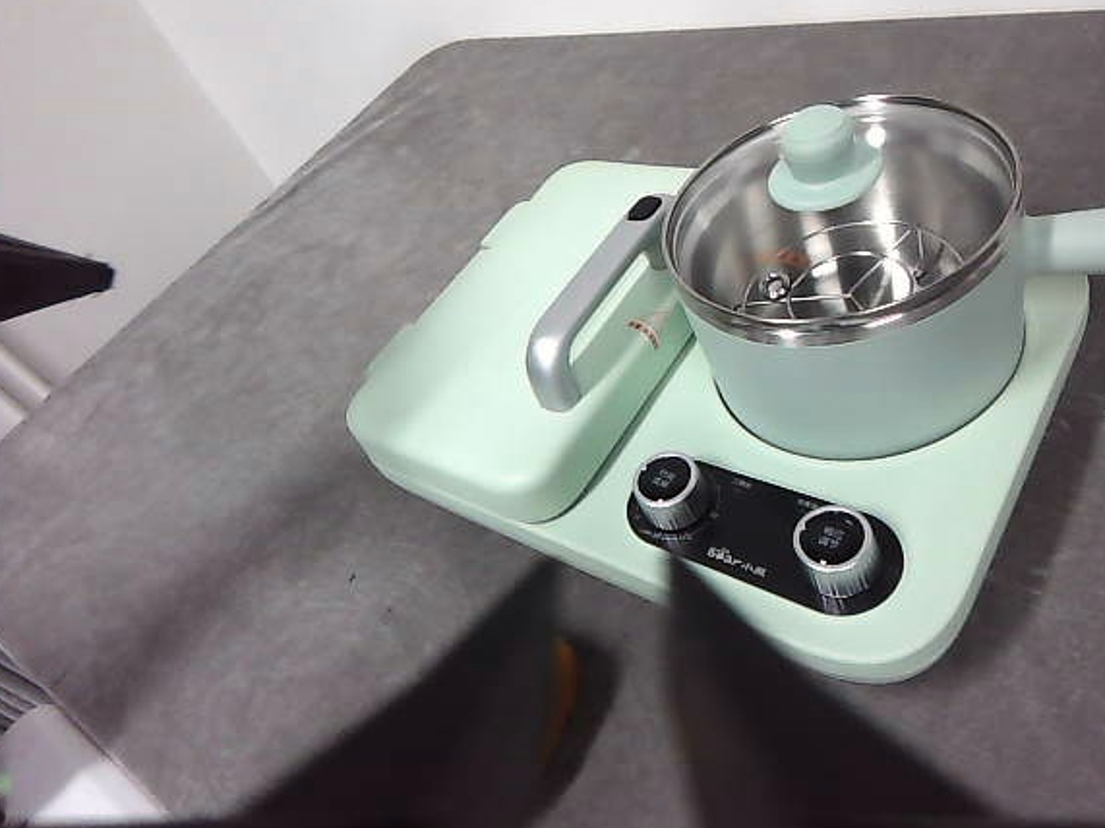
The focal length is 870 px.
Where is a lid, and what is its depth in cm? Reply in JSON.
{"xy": [838, 223], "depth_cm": 38.5}
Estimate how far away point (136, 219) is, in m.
1.411
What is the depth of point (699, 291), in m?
0.406
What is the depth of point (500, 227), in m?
0.587
